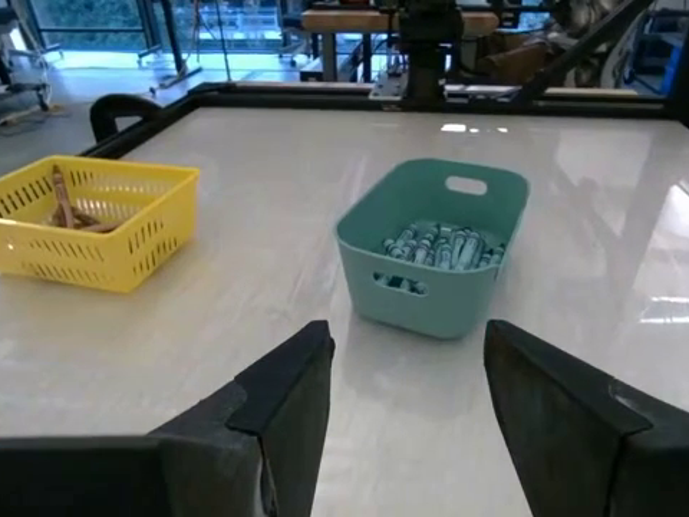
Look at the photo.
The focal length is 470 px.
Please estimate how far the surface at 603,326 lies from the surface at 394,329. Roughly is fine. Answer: ~132 mm
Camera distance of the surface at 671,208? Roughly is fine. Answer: Estimated at 423 mm.
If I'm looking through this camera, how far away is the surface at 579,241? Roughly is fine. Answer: The camera is 377 mm from the surface at 579,241.
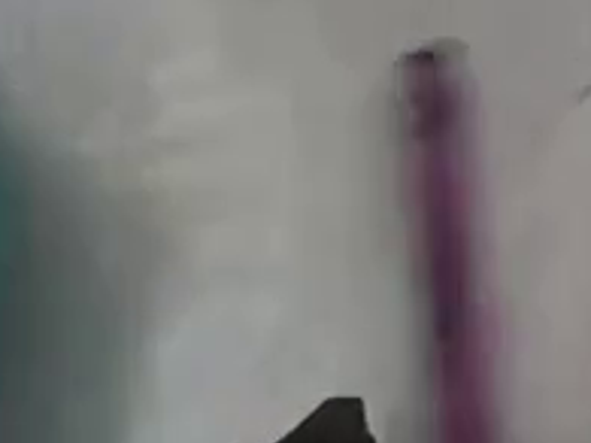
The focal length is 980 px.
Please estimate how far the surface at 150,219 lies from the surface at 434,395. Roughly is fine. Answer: ~49 mm
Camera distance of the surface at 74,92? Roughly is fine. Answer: Estimated at 157 mm.
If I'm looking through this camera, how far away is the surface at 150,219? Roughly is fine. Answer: The camera is 146 mm from the surface at 150,219.
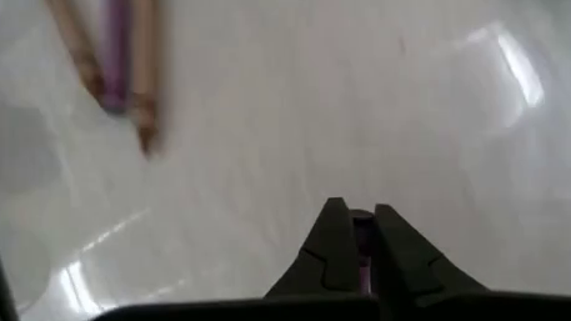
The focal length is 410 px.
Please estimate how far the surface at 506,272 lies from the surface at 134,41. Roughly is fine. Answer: ~167 mm
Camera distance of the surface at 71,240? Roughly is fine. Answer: Estimated at 182 mm.
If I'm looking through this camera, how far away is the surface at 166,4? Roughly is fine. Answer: The camera is 166 mm from the surface at 166,4.
